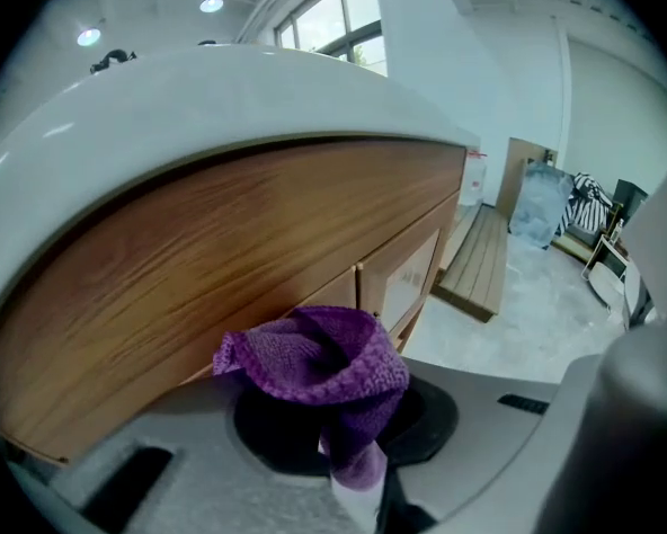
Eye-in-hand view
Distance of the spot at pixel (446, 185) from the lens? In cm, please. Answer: Depth: 18.8 cm.
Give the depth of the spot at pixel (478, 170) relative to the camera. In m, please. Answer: About 1.202 m from the camera.
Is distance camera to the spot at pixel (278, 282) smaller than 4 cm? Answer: no
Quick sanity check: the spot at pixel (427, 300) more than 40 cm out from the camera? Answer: yes
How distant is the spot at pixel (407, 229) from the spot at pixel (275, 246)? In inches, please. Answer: Roughly 4.7 in.
